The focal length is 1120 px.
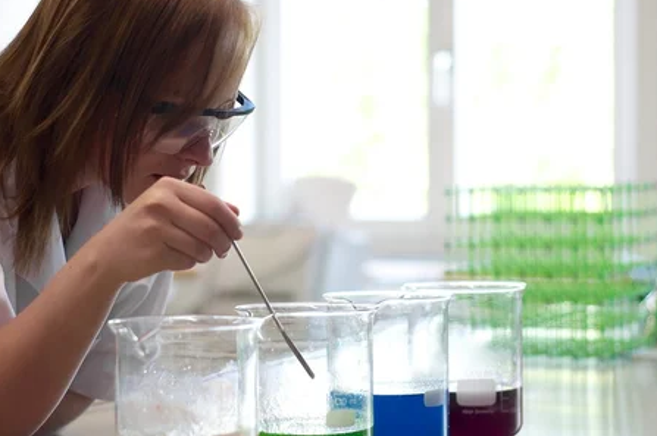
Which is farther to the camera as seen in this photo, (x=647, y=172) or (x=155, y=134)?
(x=647, y=172)

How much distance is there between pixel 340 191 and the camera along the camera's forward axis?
3.95 m

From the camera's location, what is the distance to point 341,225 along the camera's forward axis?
3981mm

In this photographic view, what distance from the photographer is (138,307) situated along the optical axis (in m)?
1.32

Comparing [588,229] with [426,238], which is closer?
[588,229]

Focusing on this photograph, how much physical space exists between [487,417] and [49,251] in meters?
0.46

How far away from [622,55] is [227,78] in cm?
266

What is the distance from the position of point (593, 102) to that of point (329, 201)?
962 mm

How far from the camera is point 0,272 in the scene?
3.31 ft

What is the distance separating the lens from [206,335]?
2.40 ft

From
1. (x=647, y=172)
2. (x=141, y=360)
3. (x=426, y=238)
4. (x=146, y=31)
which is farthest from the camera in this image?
(x=426, y=238)

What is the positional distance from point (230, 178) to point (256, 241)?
0.70 m

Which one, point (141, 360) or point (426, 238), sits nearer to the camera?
point (141, 360)

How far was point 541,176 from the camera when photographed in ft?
12.6

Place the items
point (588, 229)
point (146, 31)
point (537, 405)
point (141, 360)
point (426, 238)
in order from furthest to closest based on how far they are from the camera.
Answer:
point (426, 238)
point (588, 229)
point (537, 405)
point (146, 31)
point (141, 360)

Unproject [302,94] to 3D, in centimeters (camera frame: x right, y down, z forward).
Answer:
(-10, -48, 438)

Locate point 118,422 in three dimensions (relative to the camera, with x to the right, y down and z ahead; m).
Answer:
(-0.14, 0.14, 0.75)

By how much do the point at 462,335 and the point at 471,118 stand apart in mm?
2928

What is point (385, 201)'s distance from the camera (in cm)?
419

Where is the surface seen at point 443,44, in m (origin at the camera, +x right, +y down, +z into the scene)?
(0.40, -0.61, 3.96)

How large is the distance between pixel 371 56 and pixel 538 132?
75cm

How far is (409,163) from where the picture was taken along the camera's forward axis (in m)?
4.12

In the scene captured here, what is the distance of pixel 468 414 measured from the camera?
1.09 m
